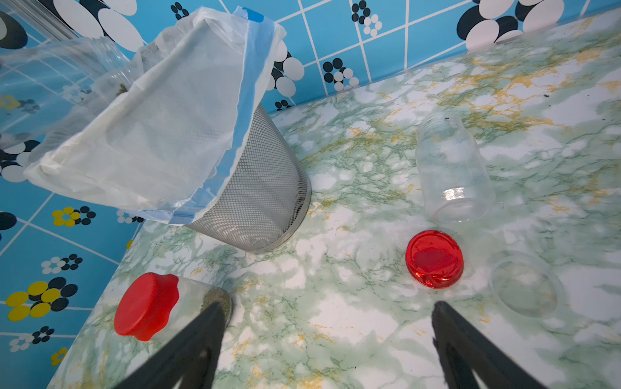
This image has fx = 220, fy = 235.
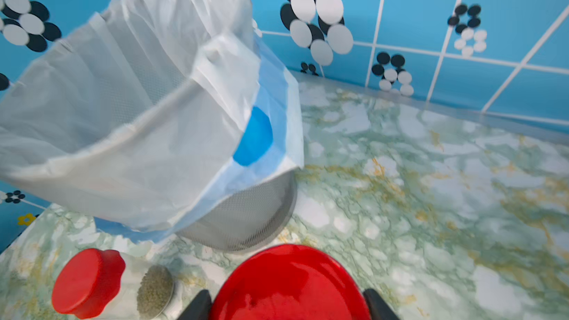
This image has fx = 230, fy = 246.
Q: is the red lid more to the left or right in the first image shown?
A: left
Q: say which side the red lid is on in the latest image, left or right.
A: left
